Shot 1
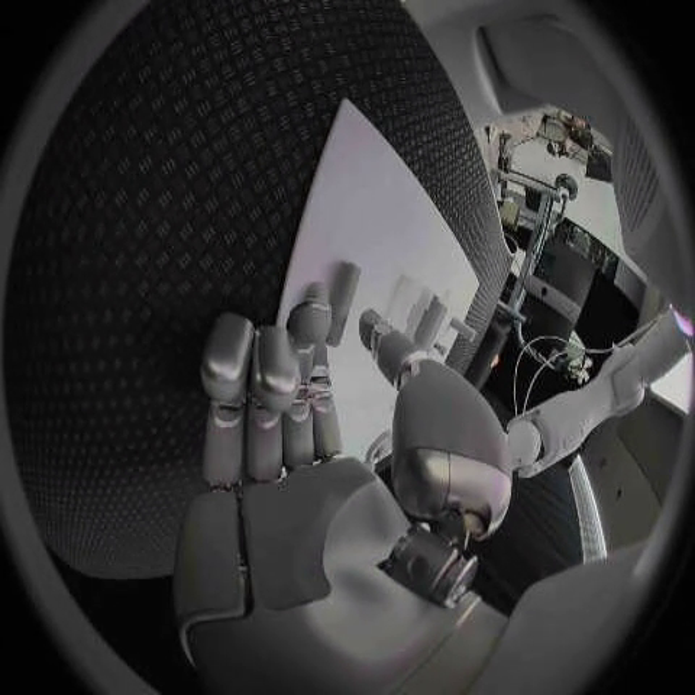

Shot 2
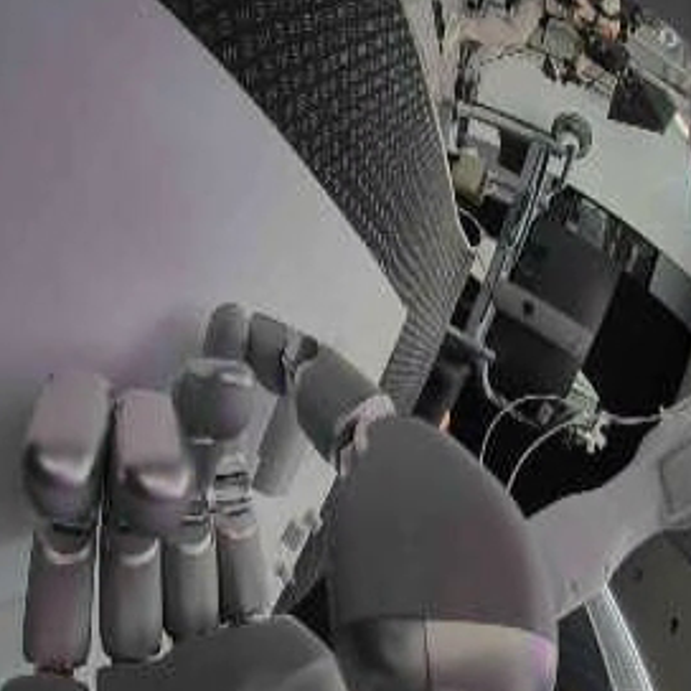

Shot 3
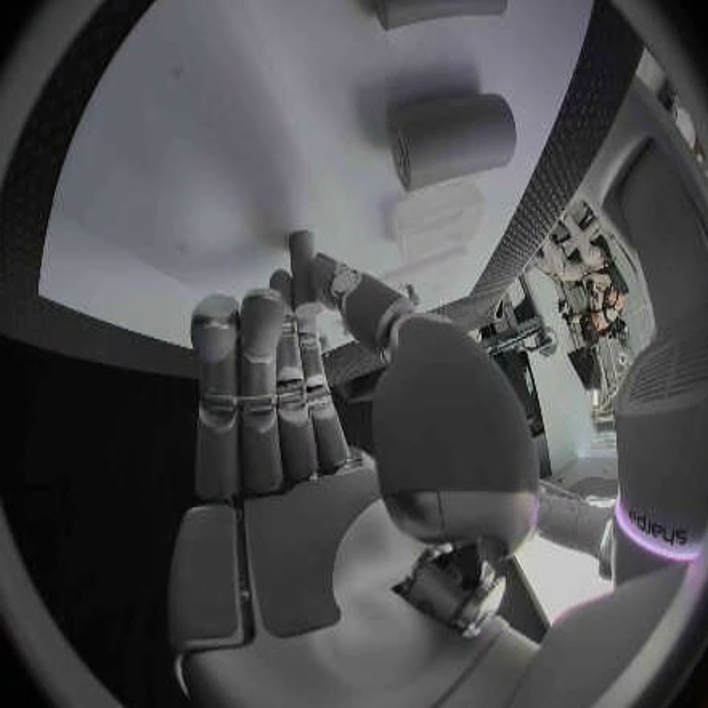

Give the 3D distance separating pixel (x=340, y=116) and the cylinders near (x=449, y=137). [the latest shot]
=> About 51 mm.
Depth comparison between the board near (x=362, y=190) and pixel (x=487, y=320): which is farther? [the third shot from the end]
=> Pixel (x=487, y=320).
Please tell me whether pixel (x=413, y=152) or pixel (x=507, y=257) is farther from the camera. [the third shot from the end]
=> Pixel (x=507, y=257).
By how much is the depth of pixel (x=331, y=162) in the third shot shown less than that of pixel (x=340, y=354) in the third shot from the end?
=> 78 mm.
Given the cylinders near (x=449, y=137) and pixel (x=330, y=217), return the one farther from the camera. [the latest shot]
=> Pixel (x=330, y=217).
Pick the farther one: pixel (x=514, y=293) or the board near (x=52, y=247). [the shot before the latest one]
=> Pixel (x=514, y=293).
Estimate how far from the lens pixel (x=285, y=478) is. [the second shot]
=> About 168 mm.
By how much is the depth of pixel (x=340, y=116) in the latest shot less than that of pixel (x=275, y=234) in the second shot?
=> 70 mm.
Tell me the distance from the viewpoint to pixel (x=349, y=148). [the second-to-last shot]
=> About 184 mm.
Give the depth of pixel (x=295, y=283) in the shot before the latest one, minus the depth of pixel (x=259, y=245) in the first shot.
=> 75 mm.
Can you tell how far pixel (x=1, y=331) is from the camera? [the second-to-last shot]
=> About 58 mm.
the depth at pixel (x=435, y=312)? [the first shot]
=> About 192 mm.
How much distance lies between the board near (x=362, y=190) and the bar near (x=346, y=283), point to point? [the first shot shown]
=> About 54 mm.
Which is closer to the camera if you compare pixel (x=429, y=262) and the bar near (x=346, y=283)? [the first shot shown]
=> The bar near (x=346, y=283).
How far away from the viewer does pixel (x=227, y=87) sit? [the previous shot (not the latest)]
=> About 101 mm.
